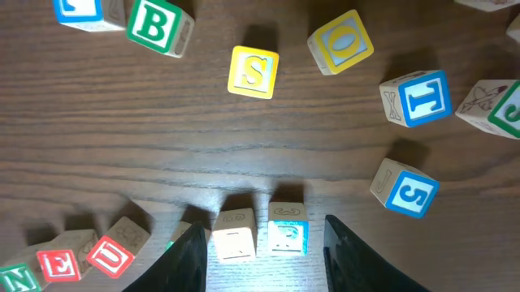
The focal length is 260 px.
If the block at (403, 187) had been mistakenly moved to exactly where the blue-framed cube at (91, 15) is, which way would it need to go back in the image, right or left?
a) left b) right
b
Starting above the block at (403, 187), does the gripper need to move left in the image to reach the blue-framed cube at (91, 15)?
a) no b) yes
b
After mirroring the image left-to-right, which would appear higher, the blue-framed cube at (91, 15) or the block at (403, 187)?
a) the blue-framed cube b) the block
a
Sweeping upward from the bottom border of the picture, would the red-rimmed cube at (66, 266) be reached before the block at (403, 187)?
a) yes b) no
a
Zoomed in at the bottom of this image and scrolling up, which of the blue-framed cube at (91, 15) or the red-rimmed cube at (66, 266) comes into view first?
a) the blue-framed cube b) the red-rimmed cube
b
